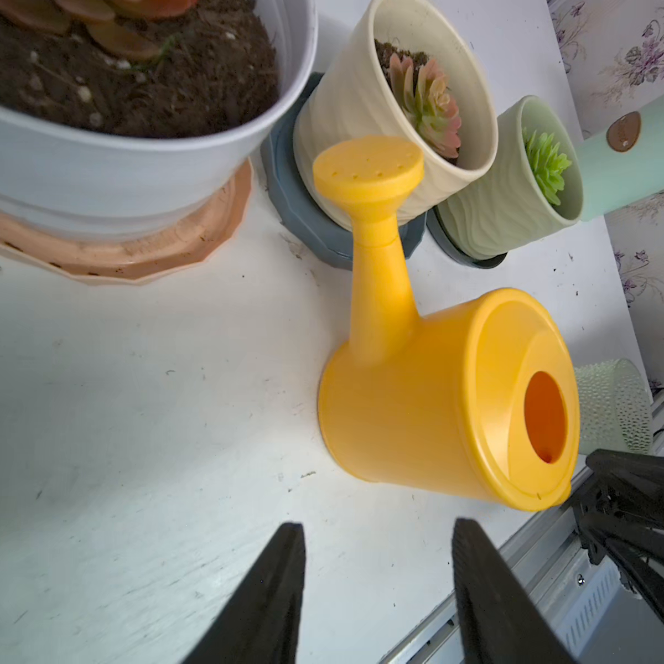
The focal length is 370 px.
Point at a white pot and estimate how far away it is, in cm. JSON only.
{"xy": [349, 109], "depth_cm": 19.5}
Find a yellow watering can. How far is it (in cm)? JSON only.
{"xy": [449, 406], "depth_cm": 15.0}
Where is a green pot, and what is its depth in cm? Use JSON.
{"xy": [497, 215], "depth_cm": 29.8}
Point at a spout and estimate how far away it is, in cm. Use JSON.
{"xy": [368, 171], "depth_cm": 14.3}
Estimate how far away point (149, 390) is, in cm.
18.1
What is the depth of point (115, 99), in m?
0.11
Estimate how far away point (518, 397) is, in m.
0.16
